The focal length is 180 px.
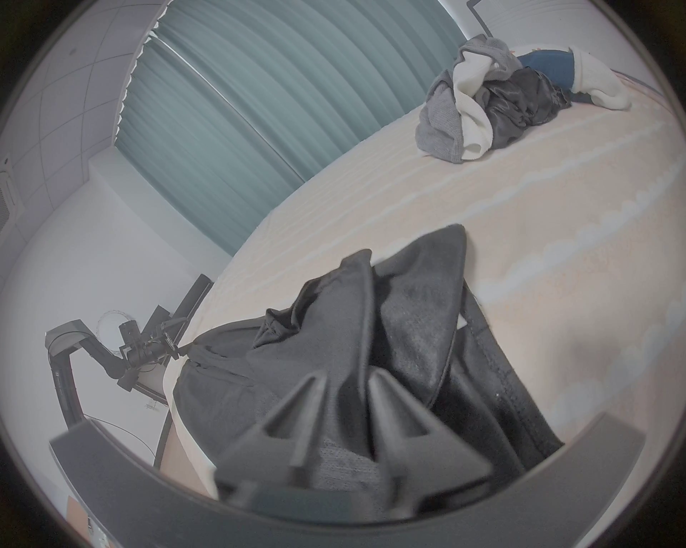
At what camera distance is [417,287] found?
12.4cm

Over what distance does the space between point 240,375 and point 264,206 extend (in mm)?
1822

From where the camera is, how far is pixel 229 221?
1859mm

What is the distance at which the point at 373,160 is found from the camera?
44.4cm

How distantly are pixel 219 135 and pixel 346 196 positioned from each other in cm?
168.5

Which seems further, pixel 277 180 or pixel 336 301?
pixel 277 180

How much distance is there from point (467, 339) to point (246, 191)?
199.1 centimetres

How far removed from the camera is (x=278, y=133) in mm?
1202

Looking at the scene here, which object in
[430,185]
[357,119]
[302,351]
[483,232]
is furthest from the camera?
[357,119]

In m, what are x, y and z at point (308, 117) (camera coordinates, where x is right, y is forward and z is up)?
(-0.257, 1.109, 1.165)

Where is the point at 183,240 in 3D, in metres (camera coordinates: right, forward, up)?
(-1.941, 1.801, 0.416)

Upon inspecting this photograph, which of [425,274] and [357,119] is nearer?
[425,274]

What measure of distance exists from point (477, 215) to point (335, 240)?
0.620 ft

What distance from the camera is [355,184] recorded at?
395 mm

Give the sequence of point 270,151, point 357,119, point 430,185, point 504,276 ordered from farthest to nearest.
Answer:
point 270,151
point 357,119
point 430,185
point 504,276

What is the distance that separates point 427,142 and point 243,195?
187.1 cm

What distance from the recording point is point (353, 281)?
0.528ft

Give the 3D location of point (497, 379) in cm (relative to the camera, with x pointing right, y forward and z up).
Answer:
(7.5, 6.5, -5.1)

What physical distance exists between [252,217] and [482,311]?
2.114 m

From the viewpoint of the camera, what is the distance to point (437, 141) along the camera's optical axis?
21.1cm

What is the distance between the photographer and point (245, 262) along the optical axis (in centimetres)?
70.1

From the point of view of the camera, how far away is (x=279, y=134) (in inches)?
47.50

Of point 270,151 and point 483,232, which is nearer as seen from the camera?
point 483,232
